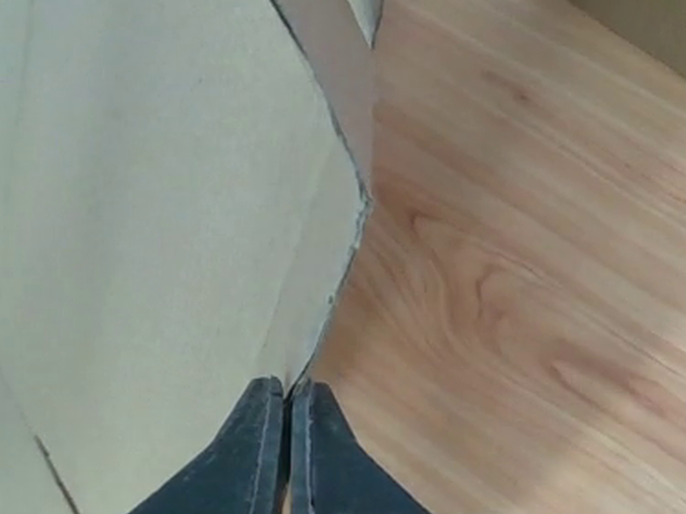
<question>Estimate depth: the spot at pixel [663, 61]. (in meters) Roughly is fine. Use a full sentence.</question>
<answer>In this image, the depth of the spot at pixel [663, 61] is roughly 0.33 meters.</answer>
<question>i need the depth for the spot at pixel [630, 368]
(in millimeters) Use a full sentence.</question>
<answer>The spot at pixel [630, 368] is at a depth of 320 millimeters.</answer>
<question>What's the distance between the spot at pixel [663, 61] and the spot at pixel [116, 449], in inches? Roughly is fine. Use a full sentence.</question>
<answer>The direct distance between the spot at pixel [663, 61] and the spot at pixel [116, 449] works out to 12 inches.</answer>
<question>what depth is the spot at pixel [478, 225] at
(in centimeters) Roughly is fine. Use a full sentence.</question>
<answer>The depth of the spot at pixel [478, 225] is 34 centimeters.</answer>
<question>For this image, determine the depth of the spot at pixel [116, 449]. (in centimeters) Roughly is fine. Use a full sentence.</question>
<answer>The distance from the camera to the spot at pixel [116, 449] is 36 centimeters.</answer>
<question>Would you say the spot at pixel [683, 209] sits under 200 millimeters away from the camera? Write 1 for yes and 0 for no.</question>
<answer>0</answer>
